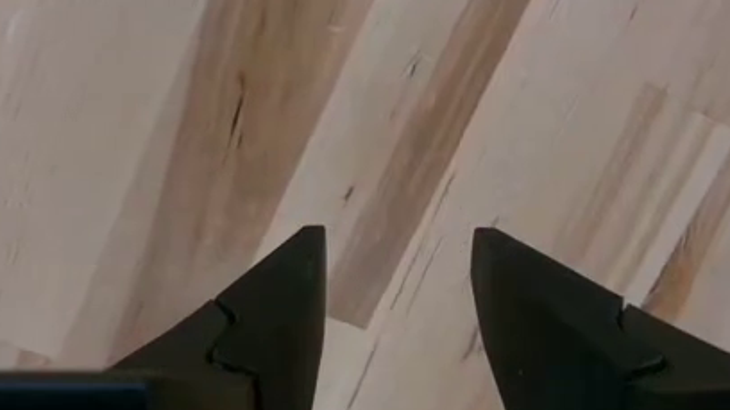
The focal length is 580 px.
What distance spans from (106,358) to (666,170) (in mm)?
201

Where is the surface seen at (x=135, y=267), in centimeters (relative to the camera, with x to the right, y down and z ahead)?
(-7.5, 2.0, 18.8)

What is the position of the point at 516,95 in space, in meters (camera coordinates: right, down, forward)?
(0.049, -0.036, 0.188)

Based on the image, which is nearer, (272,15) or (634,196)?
(272,15)

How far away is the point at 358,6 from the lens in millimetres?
174

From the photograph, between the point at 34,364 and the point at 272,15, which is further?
the point at 34,364

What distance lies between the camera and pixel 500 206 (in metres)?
0.197

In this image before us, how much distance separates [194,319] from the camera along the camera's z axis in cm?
7.1

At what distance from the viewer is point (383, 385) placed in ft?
0.689

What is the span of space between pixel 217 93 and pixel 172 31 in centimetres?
2.3

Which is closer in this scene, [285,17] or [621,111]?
[285,17]

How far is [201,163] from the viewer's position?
7.15 inches

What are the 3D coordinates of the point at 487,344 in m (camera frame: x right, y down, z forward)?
(0.021, 0.023, 0.100)

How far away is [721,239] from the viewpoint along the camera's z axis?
0.211 m

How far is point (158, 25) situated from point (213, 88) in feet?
0.080

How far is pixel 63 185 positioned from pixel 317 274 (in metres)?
0.123

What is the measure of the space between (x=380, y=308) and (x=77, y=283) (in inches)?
3.94

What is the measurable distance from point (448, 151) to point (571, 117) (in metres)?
0.043

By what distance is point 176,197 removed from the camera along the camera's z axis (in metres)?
0.183

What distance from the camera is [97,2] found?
0.542ft

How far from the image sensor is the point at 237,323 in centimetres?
7.0
